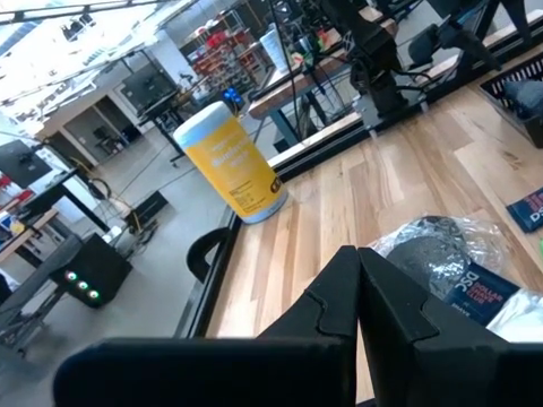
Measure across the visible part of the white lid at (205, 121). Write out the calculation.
Actual span ≈ 10.2 cm
Endpoints: (177, 141), (227, 107)
Span in pixels = √((227 − 177)² + (141 − 107)²) = 60 px
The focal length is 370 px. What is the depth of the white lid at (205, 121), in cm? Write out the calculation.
Depth = focal length × actual span ÷ span in pixels = 370 × 10.2 ÷ 60 = 62.9 cm
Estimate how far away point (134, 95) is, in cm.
507.6
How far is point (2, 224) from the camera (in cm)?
321.1
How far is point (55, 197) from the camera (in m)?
3.642
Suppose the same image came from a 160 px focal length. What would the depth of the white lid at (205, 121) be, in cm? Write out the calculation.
Depth = focal length × actual span ÷ span in pixels = 160 × 10.2 ÷ 60 = 27.2 cm
